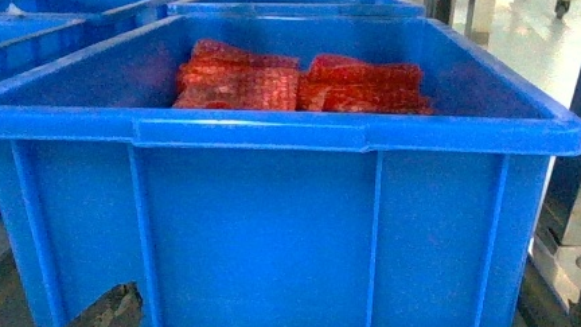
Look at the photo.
Give me the side offset to the crate, measured from the fingertips.
(A) 3 centimetres left
(B) 3 centimetres right
=> A
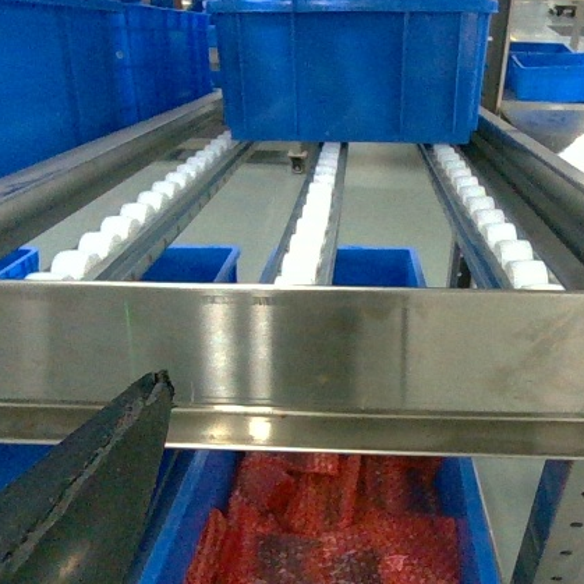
Give me the side offset to the steel rail near (307, 340), measured from the fingertips.
(A) 3 centimetres left
(B) 3 centimetres right
=> A
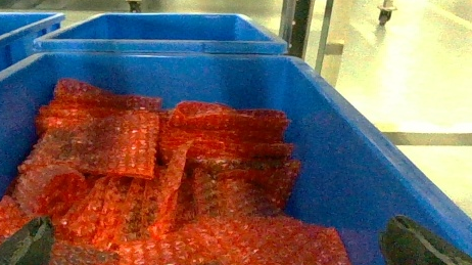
Give me the side offset to the red-packet crate near (415, 189), measured from the fingertips.
(A) 12 centimetres left
(B) 12 centimetres right
=> B
